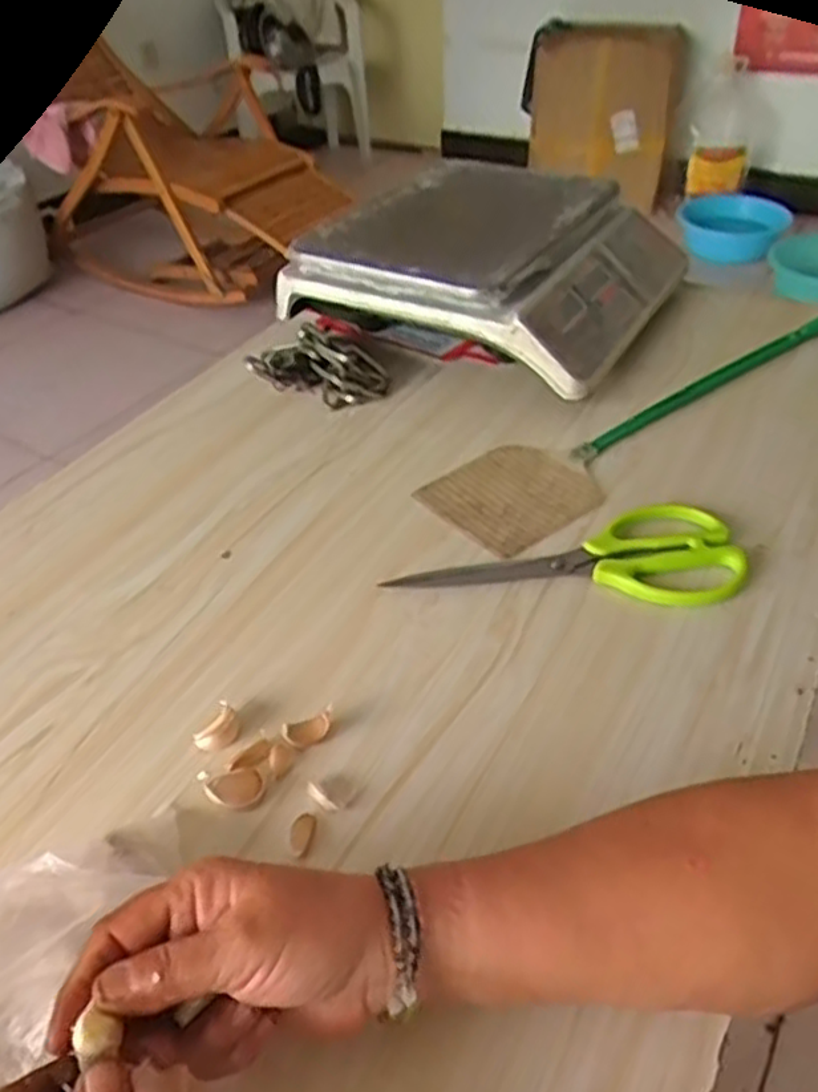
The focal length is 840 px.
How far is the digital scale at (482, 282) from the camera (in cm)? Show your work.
Opposite edges: (305, 233), (644, 328)
Physical span across the view ≈ 35.5 cm
Apparent span = √((644 - 305)² + (328 - 233)²) = 352 px
Distance from the camera = focal length · physical span / apparent span = 840 · 35.5 / 352 = 84.7 cm
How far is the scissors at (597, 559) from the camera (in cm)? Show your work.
Opposite edges: (378, 585), (745, 582)
Physical span across the view ≈ 25.6 cm
Apparent span = √((745 - 378)² + (585 - 582)²) = 367 px
Distance from the camera = focal length · physical span / apparent span = 840 · 25.6 / 367 = 58.6 cm
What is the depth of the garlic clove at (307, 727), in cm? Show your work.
Opposite edges: (282, 737), (333, 718)
Physical span across the view ≈ 3.1 cm
Apparent span = √((333 - 282)² + (737 - 718)²) = 54 px
Distance from the camera = focal length · physical span / apparent span = 840 · 3.1 / 54 = 48.2 cm
